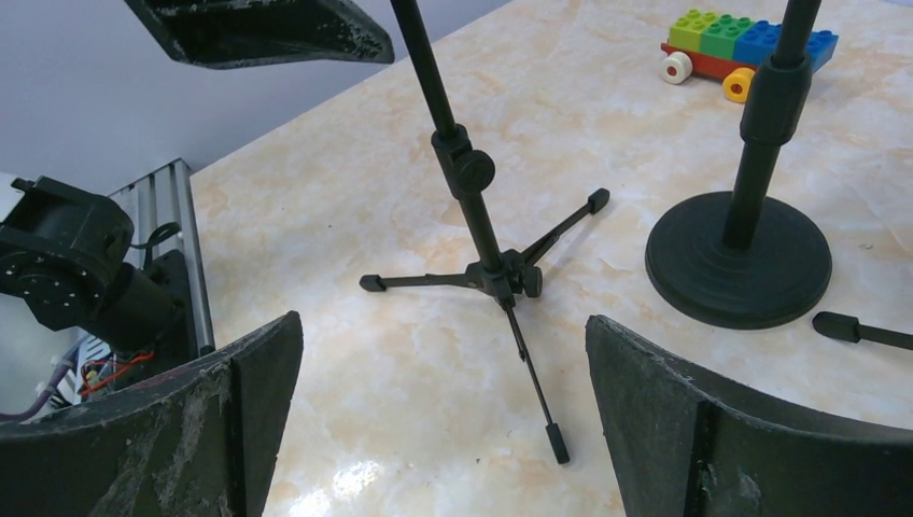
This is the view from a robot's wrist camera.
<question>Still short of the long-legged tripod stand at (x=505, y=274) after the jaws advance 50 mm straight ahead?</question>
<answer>Yes.</answer>
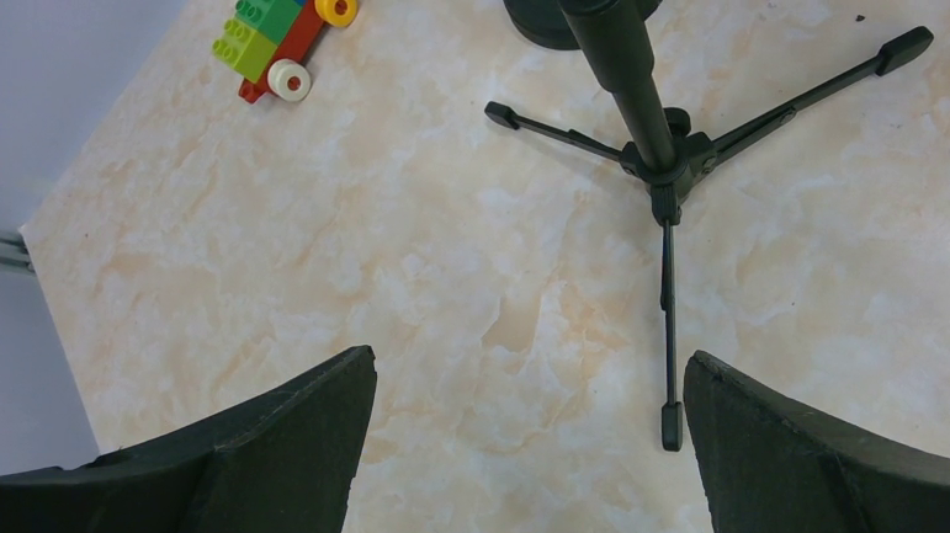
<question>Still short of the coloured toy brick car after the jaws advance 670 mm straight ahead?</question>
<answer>No.</answer>
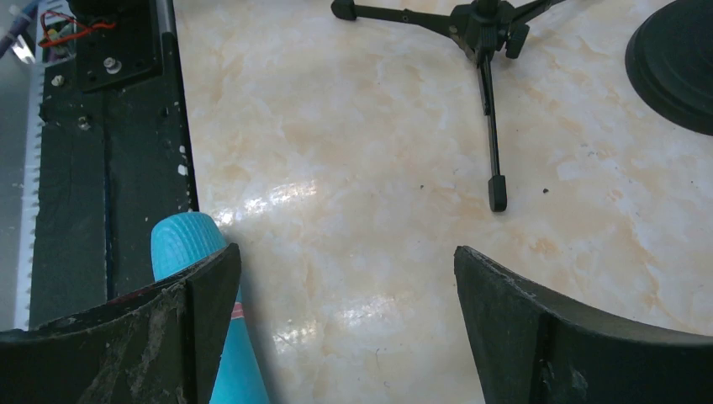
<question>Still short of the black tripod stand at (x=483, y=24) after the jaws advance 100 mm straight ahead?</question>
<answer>Yes.</answer>
